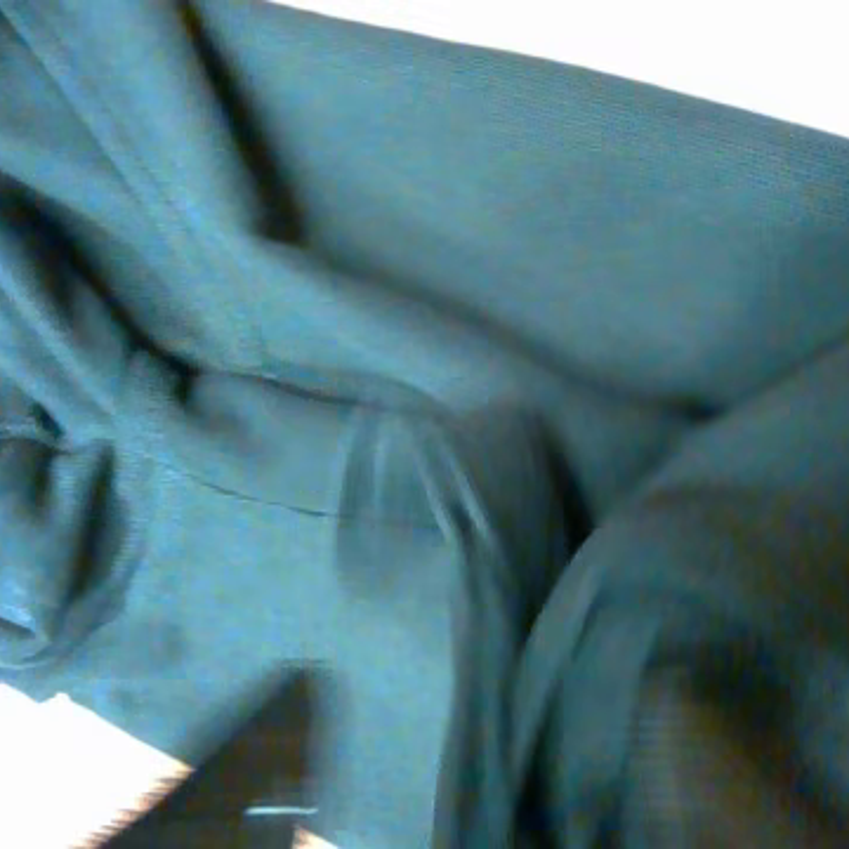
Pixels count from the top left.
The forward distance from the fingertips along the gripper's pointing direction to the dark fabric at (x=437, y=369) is 7 cm.
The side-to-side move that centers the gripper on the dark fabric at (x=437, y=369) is 1 cm to the left.
